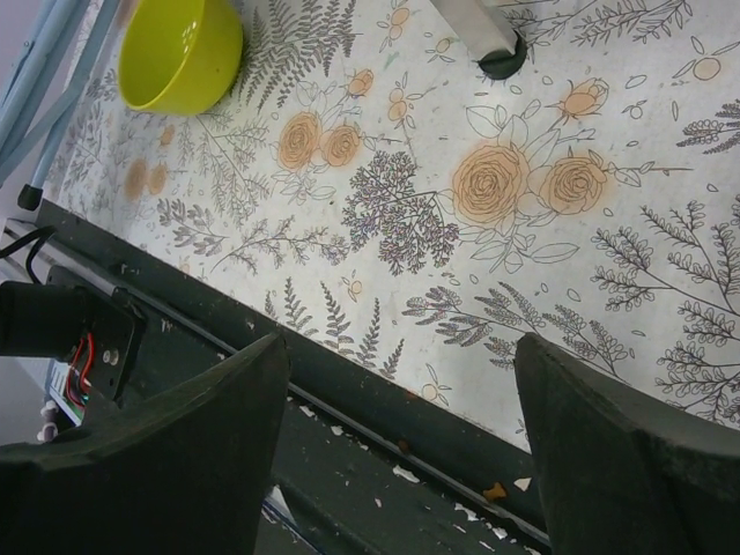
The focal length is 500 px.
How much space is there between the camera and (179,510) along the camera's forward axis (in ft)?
0.263

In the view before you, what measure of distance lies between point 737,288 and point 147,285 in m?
0.416

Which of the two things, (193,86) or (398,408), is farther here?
(193,86)

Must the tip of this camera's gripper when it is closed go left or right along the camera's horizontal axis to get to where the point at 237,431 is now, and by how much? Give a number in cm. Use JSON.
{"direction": "left", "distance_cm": 3.7}

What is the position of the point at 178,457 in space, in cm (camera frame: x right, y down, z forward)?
(-3.0, 2.8, 7.9)

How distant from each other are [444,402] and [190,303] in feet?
0.768

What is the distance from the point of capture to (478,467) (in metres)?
0.221

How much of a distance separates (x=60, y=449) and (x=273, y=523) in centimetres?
24.4

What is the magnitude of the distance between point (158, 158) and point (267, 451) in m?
0.388

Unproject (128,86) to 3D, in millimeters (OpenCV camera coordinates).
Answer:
(-185, -147, 397)

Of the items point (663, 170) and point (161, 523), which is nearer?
point (161, 523)

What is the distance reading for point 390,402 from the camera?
0.837 ft

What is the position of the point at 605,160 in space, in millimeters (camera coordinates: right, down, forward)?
(99, -49, 204)

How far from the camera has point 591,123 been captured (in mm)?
211

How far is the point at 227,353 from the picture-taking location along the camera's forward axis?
0.345 metres

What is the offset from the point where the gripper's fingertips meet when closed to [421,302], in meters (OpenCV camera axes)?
(0.017, -0.008, 0.101)

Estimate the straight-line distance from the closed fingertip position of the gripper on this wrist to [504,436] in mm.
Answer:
93

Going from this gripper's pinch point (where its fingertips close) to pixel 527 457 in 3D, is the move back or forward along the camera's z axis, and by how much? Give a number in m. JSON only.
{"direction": "forward", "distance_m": 0.057}

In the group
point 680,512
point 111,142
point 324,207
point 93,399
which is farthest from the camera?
point 111,142

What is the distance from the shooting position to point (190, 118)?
427mm

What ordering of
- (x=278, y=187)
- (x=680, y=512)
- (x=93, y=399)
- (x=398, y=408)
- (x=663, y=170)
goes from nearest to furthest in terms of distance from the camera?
(x=680, y=512) < (x=663, y=170) < (x=398, y=408) < (x=278, y=187) < (x=93, y=399)

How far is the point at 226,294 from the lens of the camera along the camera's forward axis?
354 mm

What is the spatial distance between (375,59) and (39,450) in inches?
11.19

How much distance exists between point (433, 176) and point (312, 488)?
0.179 metres

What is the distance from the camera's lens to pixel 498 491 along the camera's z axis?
0.213m

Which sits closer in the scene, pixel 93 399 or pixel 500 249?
pixel 500 249

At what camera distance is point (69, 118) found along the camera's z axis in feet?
1.825
